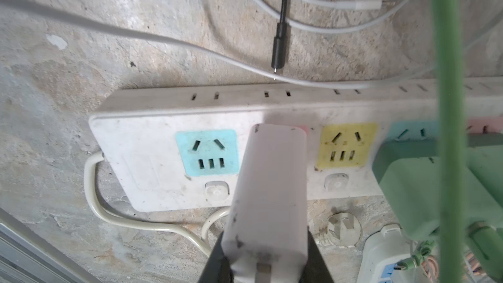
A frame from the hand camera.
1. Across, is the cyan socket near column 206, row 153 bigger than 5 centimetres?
No
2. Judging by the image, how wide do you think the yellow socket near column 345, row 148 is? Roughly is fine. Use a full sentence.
A gripper closing on the yellow socket near column 345, row 148 needs an opening of about 3 centimetres.
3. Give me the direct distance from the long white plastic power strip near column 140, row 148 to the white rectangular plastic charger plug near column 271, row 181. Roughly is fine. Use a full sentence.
The segment joining the long white plastic power strip and the white rectangular plastic charger plug has a length of 9 centimetres.
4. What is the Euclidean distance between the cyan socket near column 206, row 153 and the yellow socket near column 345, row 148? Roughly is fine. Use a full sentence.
The vector from the cyan socket near column 206, row 153 to the yellow socket near column 345, row 148 has a length of 9 centimetres.
